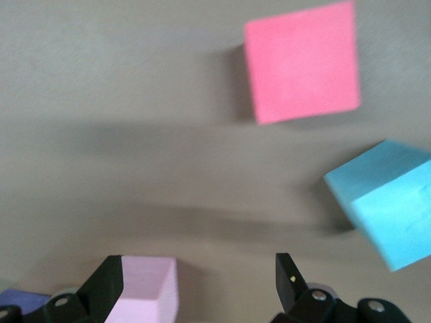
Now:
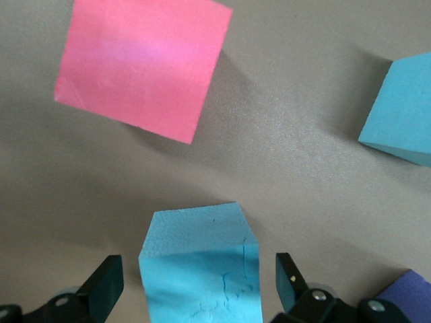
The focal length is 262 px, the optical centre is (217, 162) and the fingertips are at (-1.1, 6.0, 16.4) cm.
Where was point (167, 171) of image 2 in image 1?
[318, 141]
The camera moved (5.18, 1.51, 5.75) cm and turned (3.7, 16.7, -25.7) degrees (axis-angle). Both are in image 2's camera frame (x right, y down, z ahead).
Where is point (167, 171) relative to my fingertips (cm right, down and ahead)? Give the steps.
Same point in image 1: (318, 141)
Lens distortion: small
With the camera's turn undone = (318, 141) rotated by (-3.7, -16.7, 25.7) degrees = (235, 185)
Disparity in x = 235 - 167 = 68 px
Pixels from centre = 235 - 217 = 18 px
Depth = (focal length * move right - pixels from centre * move ahead) / disparity = (262 * 5.18 - 18 * 5.75) / 68 = (1357.16 - 103.5) / 68 = 1253.66 / 68 = 18.4 cm
Right of the camera = (x - centre x) * depth / focal length = (167 - 217) * 18.4 / 262 = -3.5 cm
Down from the camera = (y - centre y) * depth / focal length = (171 - 162) * 18.4 / 262 = 0.6 cm
Offset = (right, down, depth) - fingertips = (-3.5, 0.6, 18.4) - (-1.1, 6.0, 16.4) = (-2.4, -5.4, 2.0) cm
Would closing now pinch that exact spot? no
